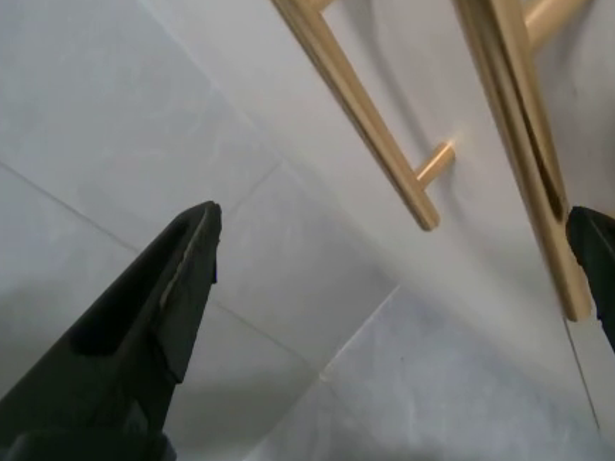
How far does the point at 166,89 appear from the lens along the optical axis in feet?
1.67

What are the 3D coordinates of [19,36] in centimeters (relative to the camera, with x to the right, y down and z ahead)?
(-24.6, -16.8, 43.5)

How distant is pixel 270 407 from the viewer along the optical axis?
0.82m

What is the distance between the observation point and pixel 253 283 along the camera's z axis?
680 millimetres

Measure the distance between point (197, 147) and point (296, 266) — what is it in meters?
0.24

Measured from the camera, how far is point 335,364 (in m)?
0.85

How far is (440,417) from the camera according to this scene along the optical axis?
714mm

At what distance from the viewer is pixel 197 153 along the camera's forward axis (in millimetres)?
554

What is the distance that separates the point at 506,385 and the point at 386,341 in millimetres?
229

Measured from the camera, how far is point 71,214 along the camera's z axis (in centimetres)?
52.5

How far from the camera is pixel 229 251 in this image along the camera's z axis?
2.094ft

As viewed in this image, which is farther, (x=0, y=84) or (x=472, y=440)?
(x=472, y=440)

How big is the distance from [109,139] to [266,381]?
1.523ft

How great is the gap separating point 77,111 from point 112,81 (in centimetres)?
4.4

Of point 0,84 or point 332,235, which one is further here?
point 332,235

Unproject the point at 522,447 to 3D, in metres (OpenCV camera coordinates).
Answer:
(0.300, 0.304, 0.618)

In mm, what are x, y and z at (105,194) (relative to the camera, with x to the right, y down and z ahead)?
(-214, -39, 531)

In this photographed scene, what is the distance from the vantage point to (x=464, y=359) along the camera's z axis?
28.75 inches

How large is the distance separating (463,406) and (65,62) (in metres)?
0.67

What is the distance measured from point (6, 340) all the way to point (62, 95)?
28.6cm
